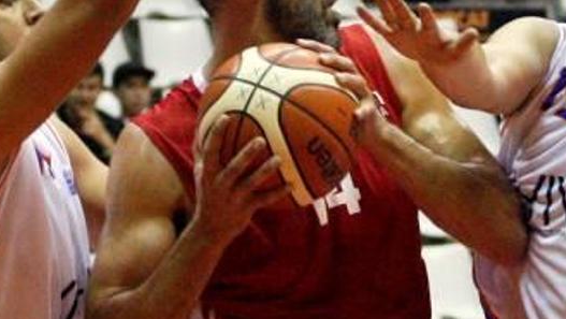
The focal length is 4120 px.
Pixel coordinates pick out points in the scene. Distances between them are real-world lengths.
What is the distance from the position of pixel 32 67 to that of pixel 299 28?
4.18 ft

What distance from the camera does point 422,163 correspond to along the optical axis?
29.3ft

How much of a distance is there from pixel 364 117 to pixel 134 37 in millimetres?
12995

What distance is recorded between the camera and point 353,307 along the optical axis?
9.12 m

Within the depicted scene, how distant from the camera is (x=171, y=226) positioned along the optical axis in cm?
906

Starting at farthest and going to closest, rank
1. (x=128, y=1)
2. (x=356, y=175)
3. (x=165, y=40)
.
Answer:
(x=165, y=40) > (x=356, y=175) > (x=128, y=1)

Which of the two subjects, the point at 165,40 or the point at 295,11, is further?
the point at 165,40

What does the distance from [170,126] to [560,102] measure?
2.92ft

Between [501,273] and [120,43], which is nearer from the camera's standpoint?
[501,273]

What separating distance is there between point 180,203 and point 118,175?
0.19 metres

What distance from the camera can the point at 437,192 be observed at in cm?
899

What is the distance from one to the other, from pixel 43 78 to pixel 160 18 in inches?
532

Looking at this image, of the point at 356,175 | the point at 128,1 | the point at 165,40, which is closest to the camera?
the point at 128,1

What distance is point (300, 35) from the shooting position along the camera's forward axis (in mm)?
9046

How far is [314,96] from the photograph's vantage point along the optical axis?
8.22m

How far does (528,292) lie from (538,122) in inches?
15.5

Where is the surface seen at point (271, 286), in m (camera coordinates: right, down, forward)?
(-0.03, 0.28, 9.13)

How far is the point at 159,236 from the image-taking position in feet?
29.5

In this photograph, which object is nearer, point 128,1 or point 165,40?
point 128,1

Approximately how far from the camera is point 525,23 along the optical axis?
31.4 feet

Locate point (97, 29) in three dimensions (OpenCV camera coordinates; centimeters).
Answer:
(-35, -25, 784)

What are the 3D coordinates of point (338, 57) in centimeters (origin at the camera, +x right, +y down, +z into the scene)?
(11, -21, 842)

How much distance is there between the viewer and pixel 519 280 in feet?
30.7
